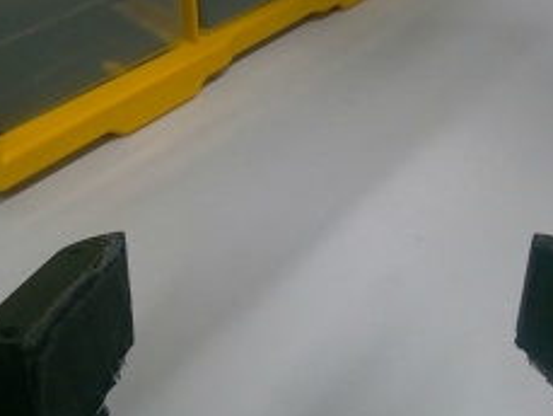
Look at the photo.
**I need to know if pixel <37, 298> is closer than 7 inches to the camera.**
yep

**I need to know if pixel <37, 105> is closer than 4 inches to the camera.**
nope

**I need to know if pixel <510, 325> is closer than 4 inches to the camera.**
nope

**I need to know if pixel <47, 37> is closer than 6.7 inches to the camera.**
nope

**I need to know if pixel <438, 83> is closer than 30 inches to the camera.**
yep

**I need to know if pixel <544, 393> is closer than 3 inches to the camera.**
nope

